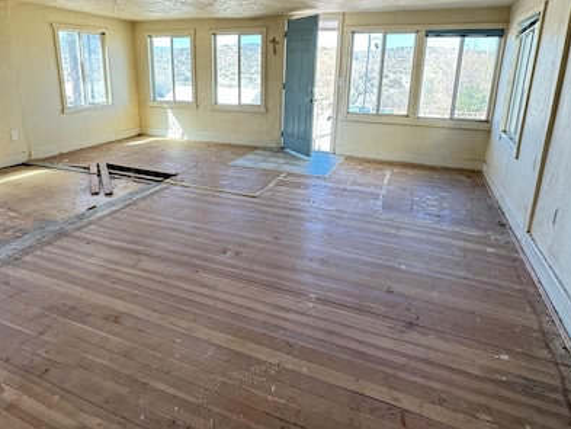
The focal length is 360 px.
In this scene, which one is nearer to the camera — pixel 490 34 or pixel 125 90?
pixel 490 34

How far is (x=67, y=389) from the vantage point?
1.71 metres

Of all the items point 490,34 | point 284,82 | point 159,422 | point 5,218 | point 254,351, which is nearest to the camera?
point 159,422

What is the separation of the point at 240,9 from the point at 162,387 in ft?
16.3

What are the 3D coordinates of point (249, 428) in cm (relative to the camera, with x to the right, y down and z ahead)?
(-16, 85, 163)

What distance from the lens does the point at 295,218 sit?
363 centimetres

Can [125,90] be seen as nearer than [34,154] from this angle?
No

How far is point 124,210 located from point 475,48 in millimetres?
5125

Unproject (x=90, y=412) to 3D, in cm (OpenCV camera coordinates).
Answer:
(-84, 82, 162)

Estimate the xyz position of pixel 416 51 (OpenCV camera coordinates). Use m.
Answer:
(1.92, -2.46, 5.29)

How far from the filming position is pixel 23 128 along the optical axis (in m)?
4.96

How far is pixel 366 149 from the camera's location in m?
6.04

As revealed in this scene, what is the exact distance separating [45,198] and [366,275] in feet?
11.2

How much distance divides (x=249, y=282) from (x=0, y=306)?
153cm

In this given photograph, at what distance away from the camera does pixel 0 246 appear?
2.78 meters

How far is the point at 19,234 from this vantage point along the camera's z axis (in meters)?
2.98

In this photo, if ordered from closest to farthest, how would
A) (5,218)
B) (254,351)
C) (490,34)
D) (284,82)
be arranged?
(254,351) < (5,218) < (490,34) < (284,82)

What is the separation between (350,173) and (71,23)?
4.99m

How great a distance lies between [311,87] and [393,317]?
4.03 meters

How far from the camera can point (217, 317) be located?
2234 mm

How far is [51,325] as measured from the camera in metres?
2.06

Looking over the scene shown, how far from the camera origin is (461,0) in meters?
4.34

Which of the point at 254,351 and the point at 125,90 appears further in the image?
the point at 125,90
